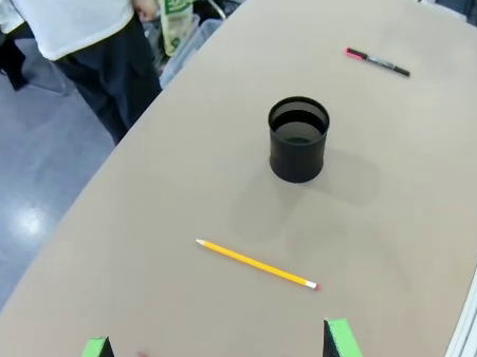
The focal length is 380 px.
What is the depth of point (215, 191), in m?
0.577
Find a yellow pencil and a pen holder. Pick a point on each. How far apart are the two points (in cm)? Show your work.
Yellow pencil: at (205, 244), depth ~ 54.4 cm
Pen holder: at (297, 120), depth ~ 53.6 cm
Offset across the image ~ 22.4 cm
Depth offset = 54.4 - 53.6 = 0.8 cm
Straight-line distance = sqrt(offset across the image**2 + depth offset**2) = sqrt(22.4**2 + 0.8**2) = 22.4 cm
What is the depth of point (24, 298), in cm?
56.1
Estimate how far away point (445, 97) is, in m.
0.580
